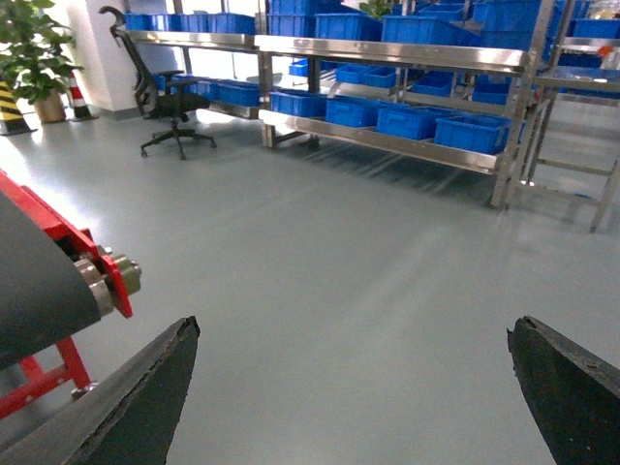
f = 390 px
Which one is closer to the lens, the spot at pixel (18, 258) or the spot at pixel (300, 41), in this image? -> spot at pixel (18, 258)
Judging by depth only, is the spot at pixel (91, 322) nearer to the viewer than the spot at pixel (550, 400)? Answer yes or no. -> No
Not the pixel distance, the real one: how far is the spot at pixel (550, 400) from the spot at pixel (18, 258)? Give it in cm. Just the number. -> 61.9
Compute the depth of the spot at pixel (339, 45) in camera coordinates. Give it in cm. Just the number. -> 248.9
closer one? the spot at pixel (388, 123) / the spot at pixel (104, 280) -> spot at pixel (104, 280)
